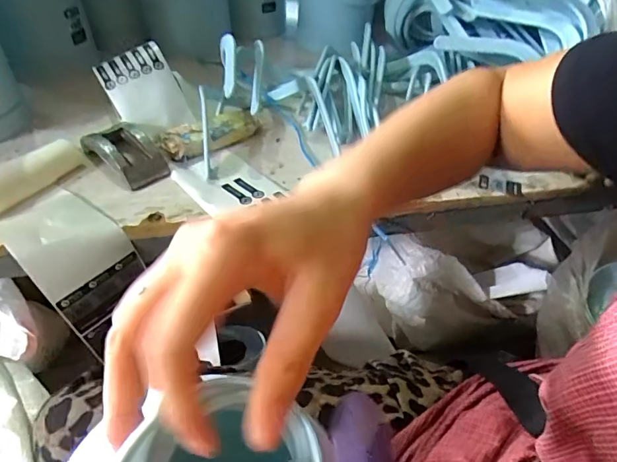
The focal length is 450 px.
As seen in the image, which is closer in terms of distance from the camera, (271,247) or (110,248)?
(271,247)

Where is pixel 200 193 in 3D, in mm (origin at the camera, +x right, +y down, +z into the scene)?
(-134, -46, 555)

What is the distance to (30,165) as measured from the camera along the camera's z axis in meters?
0.531

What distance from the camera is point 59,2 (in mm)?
697

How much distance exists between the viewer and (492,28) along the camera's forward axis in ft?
2.373

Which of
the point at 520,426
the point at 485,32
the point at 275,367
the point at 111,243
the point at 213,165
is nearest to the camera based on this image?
the point at 275,367

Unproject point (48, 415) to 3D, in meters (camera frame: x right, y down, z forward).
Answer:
(-0.233, 0.165, 0.400)

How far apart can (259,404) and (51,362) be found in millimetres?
995

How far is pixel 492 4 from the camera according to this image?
0.692 meters

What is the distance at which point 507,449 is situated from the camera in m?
0.354

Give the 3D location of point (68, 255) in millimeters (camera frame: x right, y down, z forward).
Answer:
(-254, 25, 473)

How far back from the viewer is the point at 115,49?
40.32 inches

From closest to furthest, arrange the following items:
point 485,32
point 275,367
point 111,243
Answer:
point 275,367, point 111,243, point 485,32

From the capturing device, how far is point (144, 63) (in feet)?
2.131

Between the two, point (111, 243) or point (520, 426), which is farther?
point (111, 243)

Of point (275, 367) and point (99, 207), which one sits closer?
point (275, 367)

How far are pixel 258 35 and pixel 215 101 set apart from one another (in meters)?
0.313

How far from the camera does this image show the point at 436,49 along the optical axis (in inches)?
27.63

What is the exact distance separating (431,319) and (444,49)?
1.511 feet

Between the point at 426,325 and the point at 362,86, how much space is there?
1.480 ft

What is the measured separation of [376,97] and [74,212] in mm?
444

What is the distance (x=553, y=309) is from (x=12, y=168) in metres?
0.738

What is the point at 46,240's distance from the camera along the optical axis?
469 millimetres
